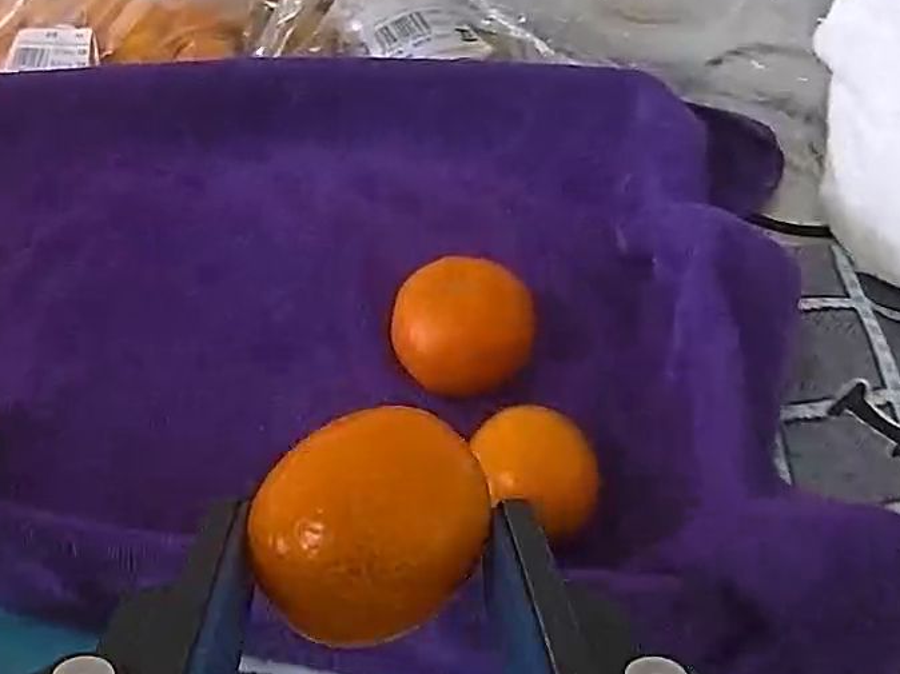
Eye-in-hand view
If the towel at x=186, y=251 were knocked straight sideways toward the farther of the photo's left and right edges, which edge would it head for, right or left?
right
If we cropped this photo down to only its right half, would the part of the towel at x=186, y=251 still be in it?
no
